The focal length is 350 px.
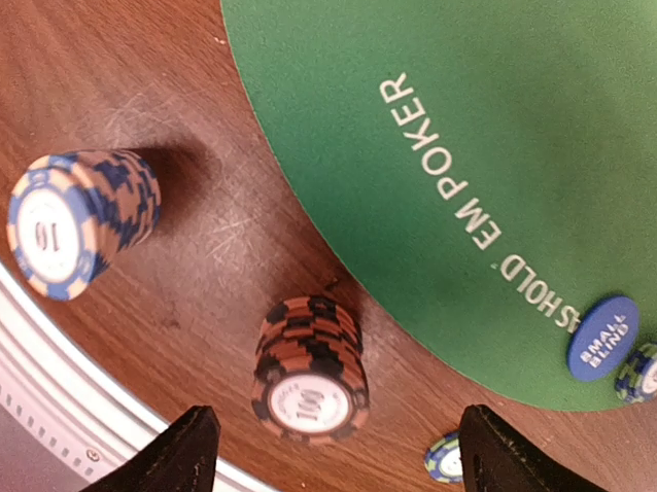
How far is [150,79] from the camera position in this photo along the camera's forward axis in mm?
111

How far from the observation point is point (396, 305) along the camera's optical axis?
13.1 cm

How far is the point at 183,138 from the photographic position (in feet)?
0.384

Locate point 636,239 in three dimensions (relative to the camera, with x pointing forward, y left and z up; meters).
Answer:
(0.121, -0.147, 0.003)

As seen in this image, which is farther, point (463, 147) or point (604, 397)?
point (604, 397)

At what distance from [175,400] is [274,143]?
5.17 inches

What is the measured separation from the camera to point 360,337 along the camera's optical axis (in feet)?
0.442

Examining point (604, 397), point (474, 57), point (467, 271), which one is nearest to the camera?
point (474, 57)

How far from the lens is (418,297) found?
0.130 meters

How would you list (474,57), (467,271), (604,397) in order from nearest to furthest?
(474,57), (467,271), (604,397)

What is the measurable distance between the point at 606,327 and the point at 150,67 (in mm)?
231

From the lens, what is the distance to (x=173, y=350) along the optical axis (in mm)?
142

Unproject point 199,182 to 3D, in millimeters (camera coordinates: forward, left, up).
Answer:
(122, 48, 23)

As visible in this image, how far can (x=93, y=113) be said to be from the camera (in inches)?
4.48

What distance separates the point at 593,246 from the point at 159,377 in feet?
0.687

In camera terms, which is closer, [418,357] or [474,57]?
[474,57]

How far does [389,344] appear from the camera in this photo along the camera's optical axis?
139 millimetres

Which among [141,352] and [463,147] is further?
[141,352]

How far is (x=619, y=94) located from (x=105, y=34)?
0.713 ft

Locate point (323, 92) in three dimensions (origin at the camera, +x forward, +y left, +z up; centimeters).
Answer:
(11.0, 0.2, 5.2)

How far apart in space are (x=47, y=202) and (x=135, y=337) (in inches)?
3.37

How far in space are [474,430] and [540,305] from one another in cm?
7.7

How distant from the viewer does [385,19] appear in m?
0.102
